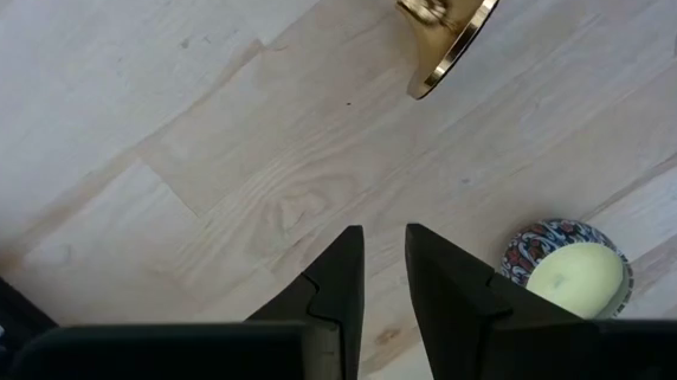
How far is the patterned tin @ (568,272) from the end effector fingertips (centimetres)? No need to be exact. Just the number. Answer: 15
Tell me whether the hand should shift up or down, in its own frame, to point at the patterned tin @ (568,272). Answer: down
